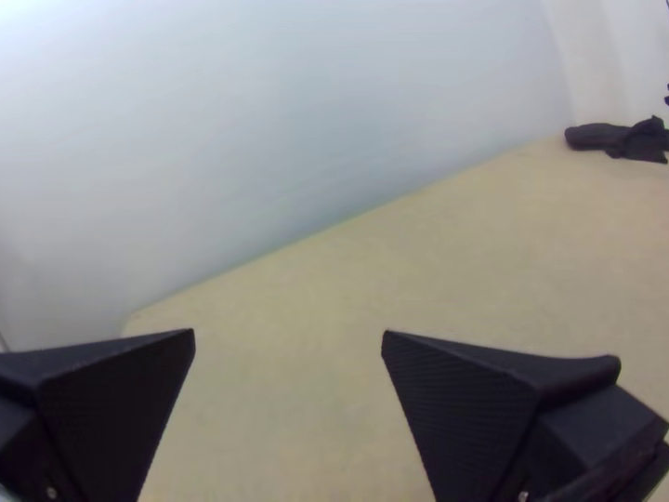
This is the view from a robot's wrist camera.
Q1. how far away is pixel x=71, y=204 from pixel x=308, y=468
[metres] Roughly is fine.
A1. Looks like 0.57 m.

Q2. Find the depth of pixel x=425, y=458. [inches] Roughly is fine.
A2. Somewhere near 3 in.

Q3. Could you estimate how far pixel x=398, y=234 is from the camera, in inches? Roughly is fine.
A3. 16 in, roughly.

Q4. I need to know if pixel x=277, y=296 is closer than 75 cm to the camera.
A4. yes

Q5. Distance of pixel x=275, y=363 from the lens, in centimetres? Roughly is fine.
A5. 27 cm.

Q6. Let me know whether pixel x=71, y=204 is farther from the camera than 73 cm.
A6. no

